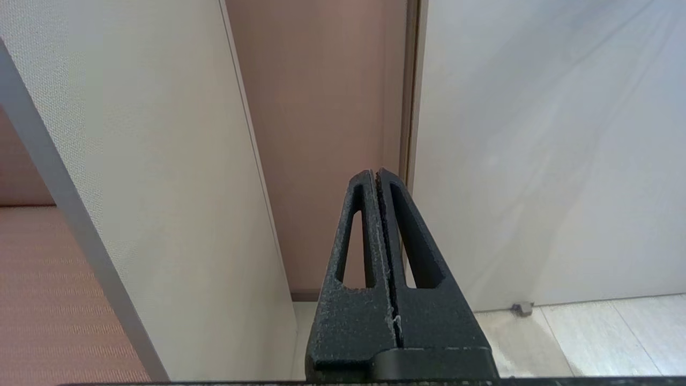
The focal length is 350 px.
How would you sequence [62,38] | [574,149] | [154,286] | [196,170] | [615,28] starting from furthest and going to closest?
[574,149] > [615,28] > [196,170] > [154,286] > [62,38]

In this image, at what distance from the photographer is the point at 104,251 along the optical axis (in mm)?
270

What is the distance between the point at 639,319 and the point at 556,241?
30.2 cm

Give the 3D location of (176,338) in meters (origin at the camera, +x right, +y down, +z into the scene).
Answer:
(-0.172, 0.144, 0.356)

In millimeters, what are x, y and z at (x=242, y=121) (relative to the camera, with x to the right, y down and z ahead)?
(-185, -139, 634)

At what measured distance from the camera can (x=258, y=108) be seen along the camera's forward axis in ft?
2.38

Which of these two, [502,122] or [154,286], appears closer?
[154,286]

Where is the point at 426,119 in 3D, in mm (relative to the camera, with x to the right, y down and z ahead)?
(172, -161, 718)

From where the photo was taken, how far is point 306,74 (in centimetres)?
69.8

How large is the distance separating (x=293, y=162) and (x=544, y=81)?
0.54 metres

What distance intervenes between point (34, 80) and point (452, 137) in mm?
674

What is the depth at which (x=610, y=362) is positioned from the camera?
2.668ft

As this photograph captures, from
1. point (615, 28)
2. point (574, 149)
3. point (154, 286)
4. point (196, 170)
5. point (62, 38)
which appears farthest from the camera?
point (574, 149)

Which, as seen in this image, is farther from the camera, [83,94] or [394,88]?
[394,88]

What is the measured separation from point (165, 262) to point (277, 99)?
1.499ft

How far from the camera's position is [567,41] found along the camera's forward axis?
639 millimetres

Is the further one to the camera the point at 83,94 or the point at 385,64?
the point at 385,64

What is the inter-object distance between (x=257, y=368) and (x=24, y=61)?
525mm

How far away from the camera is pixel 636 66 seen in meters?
0.66

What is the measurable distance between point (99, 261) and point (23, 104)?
12.4cm

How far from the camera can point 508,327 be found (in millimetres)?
890

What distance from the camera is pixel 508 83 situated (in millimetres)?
680

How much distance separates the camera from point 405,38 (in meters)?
0.67
